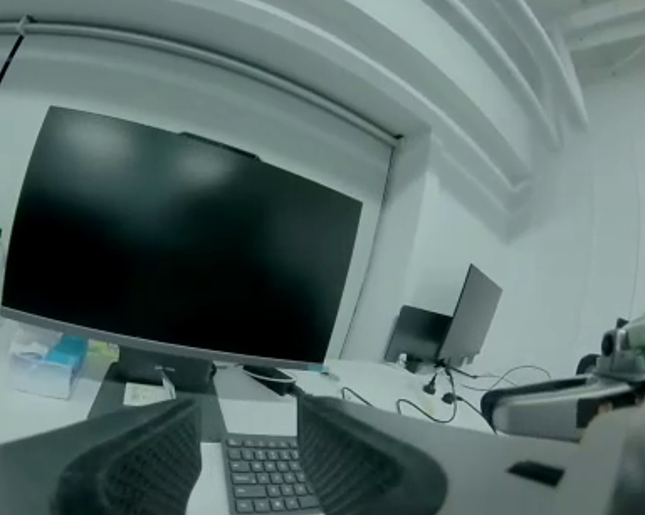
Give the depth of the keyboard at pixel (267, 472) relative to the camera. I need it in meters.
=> ~0.266m.
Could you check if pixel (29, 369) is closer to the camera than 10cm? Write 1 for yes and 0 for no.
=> 0
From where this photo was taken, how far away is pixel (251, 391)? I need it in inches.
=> ~19.2in.
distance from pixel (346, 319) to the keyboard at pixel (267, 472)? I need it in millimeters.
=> ~972mm.
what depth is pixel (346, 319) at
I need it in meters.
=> ~1.221m.
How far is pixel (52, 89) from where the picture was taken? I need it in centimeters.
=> ~49.0cm.
